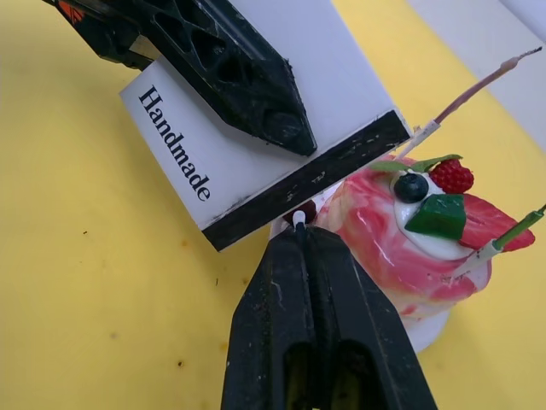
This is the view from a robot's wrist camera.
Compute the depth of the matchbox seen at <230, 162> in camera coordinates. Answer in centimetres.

12.0cm

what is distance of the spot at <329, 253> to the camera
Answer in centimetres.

7.9cm

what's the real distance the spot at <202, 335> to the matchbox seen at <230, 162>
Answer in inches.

3.9in

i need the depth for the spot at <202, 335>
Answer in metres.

0.171m

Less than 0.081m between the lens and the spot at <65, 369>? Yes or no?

no

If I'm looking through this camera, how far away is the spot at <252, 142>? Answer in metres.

0.116m

